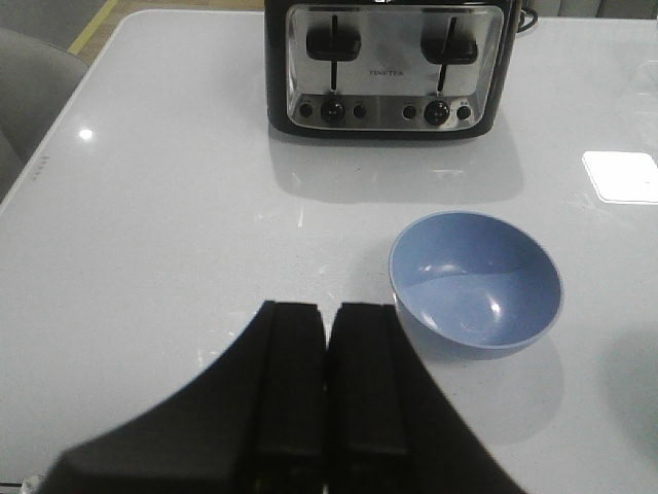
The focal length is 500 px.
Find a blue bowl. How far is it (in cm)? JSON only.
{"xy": [471, 278], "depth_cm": 45.4}
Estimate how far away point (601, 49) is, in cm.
74.4
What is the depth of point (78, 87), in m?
0.670
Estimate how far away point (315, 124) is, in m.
0.565
